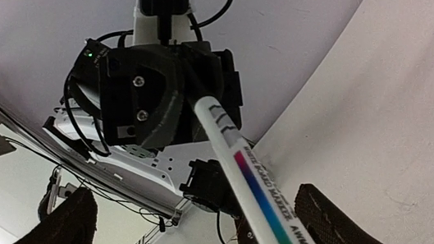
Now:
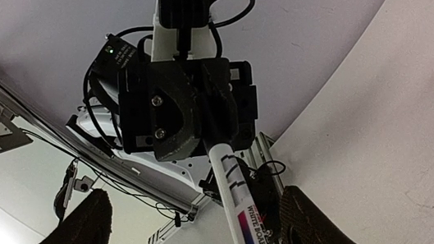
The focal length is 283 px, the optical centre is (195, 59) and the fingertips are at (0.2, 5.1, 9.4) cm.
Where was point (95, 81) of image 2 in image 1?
[75, 85]
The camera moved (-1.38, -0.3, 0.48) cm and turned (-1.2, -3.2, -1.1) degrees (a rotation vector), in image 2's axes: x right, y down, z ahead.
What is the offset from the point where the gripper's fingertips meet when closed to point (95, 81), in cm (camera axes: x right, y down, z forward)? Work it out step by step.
Match in image 1: (75, 85)
Lens distortion: small
With the camera's turn undone = (75, 85) rotated by (1.2, 3.2, 1.1) degrees = (93, 76)
Shift in y = 76 - 81 = -5 px, too small to triangulate
Depth ≈ 29.7 cm
Right of the camera ≈ -10.9 cm
Down from the camera ≈ 2.4 cm
From the fingertips = (right, down, depth) - fingertips = (-10.9, 2.4, 29.7) - (0.2, 5.1, 9.4) = (-11.1, -2.7, 20.3) cm
Between the fingers? no
